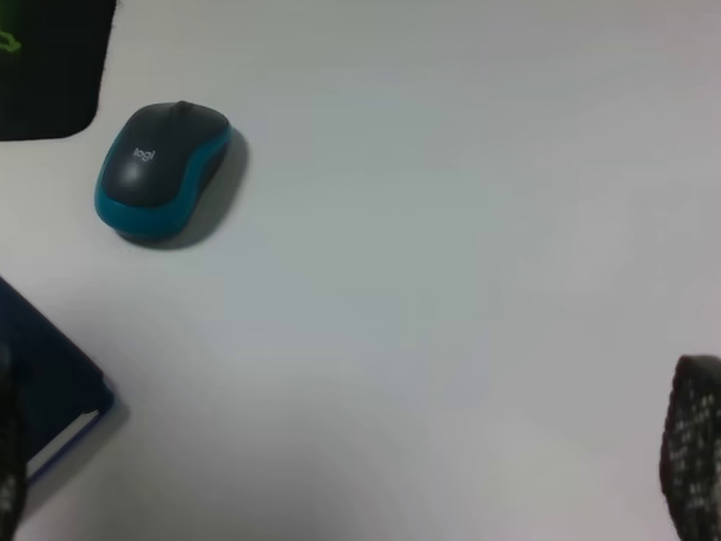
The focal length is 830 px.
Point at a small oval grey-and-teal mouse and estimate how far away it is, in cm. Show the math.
Position in the image: (163, 172)
Edge pixels: (120, 234), (195, 104)
Apparent size = sqrt((195 - 120)^2 + (234 - 104)^2) = 150 px
True size: about 8.4 cm
Depth = focal length * true size / apparent size = 830 * 8.4 / 150 = 46.5 cm
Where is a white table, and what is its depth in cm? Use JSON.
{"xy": [493, 154], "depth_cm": 46.6}
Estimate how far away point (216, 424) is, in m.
0.383
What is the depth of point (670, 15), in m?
0.520
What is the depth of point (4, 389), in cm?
11.2
